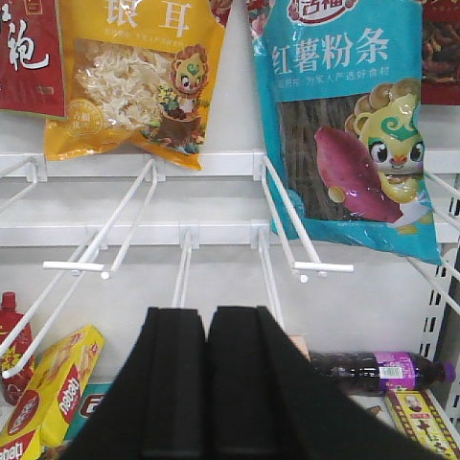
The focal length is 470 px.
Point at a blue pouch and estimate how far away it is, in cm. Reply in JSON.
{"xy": [337, 61], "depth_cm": 46.8}
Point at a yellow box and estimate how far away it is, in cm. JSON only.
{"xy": [37, 424], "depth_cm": 54.2}
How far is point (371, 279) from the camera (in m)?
0.69
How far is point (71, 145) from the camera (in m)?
0.52
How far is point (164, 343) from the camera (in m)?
0.10
